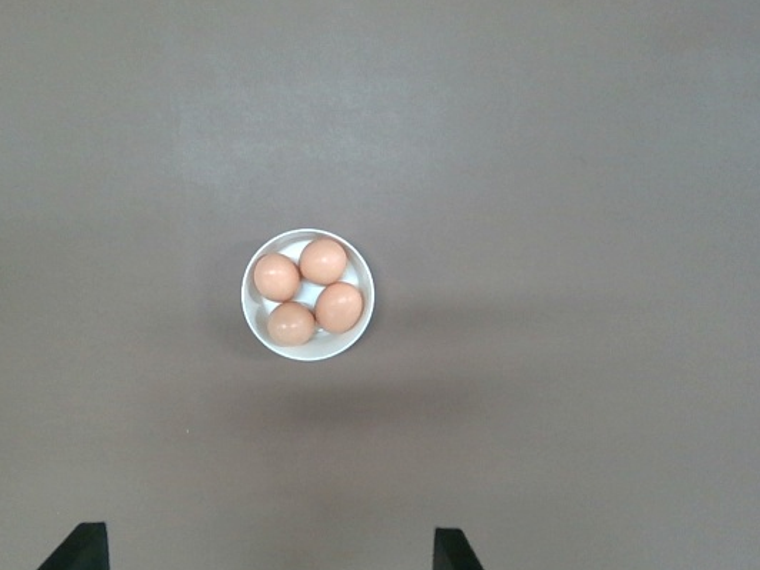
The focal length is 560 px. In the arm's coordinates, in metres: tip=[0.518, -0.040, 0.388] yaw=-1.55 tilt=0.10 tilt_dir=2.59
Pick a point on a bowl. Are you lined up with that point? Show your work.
Bowl: at (326, 345)
Spot straight below the gripper: (317, 324)
Error right in the picture ≈ 0.008 m
Error up in the picture ≈ -0.019 m
Picture right, in the arm's axes = (cos(yaw), sin(yaw)) = (cos(-1.55), sin(-1.55)) = (0.021, -1.000)
Picture up, in the arm's axes = (-sin(yaw), cos(yaw)) = (1.000, 0.021)
Move = error right × picture right + error up × picture up = 0.008 × (0.021, -1.000) + (-0.019) × (1.000, 0.021) = (-0.019, -0.008) m
Target = tip + move = (0.518, -0.040) + (-0.019, -0.008) = (0.499, -0.048) m
Distance to move = √((-0.019)² + (-0.008)²) = 0.021 m
Lined up (within 0.02 m)? 0.021 ≥ 0.02, so no
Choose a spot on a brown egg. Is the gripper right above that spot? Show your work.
Brown egg: at (339, 306)
Spot straight below the gripper: (317, 324)
Error right in the picture ≈ 0.019 m
Error up in the picture ≈ 0.019 m
Picture right, in the arm's axes = (cos(yaw), sin(yaw)) = (cos(-1.55), sin(-1.55)) = (0.021, -1.000)
Picture up, in the arm's axes = (-sin(yaw), cos(yaw)) = (1.000, 0.021)
Move = error right × picture right + error up × picture up = 0.019 × (0.021, -1.000) + 0.019 × (1.000, 0.021) = (0.019, -0.019) m
Target = tip + move = (0.518, -0.040) + (0.019, -0.019) = (0.537, -0.059) m
Distance to move = √(0.019² + (-0.019)²) = 0.027 m
Lined up (within 0.02 m)? 0.027 ≥ 0.02, so no
